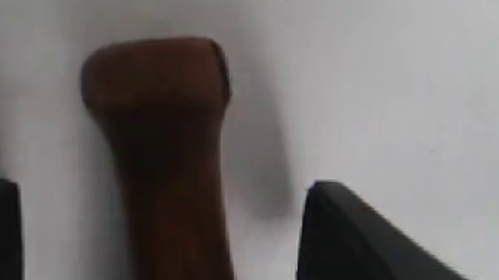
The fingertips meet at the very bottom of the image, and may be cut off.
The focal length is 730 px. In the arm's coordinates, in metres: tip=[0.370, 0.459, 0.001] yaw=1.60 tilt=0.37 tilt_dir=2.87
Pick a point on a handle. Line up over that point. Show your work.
Handle: pixel (156, 95)
Spot straight below the gripper: (162, 271)
Offset right in the image: about -0.001 m
Offset up in the image: about 0.029 m
Image right, in the arm's axes = (cos(yaw), sin(yaw)) = (cos(1.60), sin(1.60)) = (-0.029, 1.000)
Image up, in the arm's axes = (-sin(yaw), cos(yaw)) = (-1.000, -0.029)
Move = offset right * image right + offset up * image up = -0.001 * (-0.029, 1.000) + 0.029 * (-1.000, -0.029) = (-0.029, -0.002) m
Goal = tip + move = (0.370, 0.459) + (-0.029, -0.002) = (0.341, 0.457) m
Length of the move = sqrt((-0.029)^2 + (-0.002)^2) = 0.029 m
Lined up to begin with (within 0.02 m)? 0.029 >= 0.02, so no
